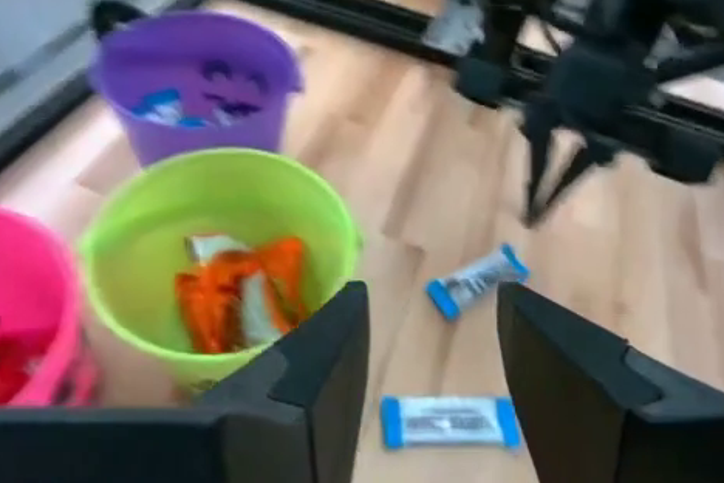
Q: If the end effector should aim straight at the purple cup at 211,56, what in-plane move is needed, in cm? Answer in JSON. Use signs: + is right and up.
A: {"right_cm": -17, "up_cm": 4}
Q: how far do I still have to push forward to be even with the purple cup at 211,56
Answer in cm. Answer in JSON.
A: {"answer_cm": 37}
